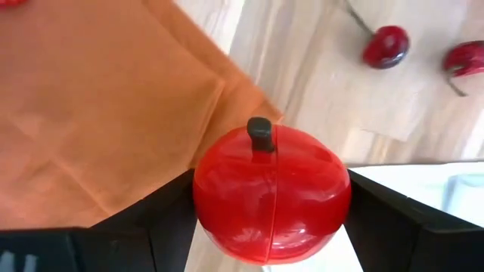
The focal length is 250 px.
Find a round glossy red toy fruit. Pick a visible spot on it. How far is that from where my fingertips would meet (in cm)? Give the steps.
Where the fingertips would meet: at (270, 178), depth ~ 10.9 cm
Round glossy red toy fruit: at (273, 190), depth ~ 7.7 cm
Forward = object depth - fingertip depth = 7.7 - 10.9 = -3.2 cm
Right of the fingertips ~ -0.2 cm
Down from the fingertips ~ -0.2 cm
Distance = sqrt(forward**2 + right**2 + down**2) = sqrt((-3.2)**2 + (-0.2)**2 + (-0.2)**2) = 3.2 cm
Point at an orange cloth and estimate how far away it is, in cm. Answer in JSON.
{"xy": [113, 94], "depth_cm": 14.6}
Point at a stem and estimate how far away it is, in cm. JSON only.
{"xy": [357, 17], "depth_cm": 15.1}
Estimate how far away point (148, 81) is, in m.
0.145
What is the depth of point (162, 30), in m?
0.139
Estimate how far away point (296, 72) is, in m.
0.154
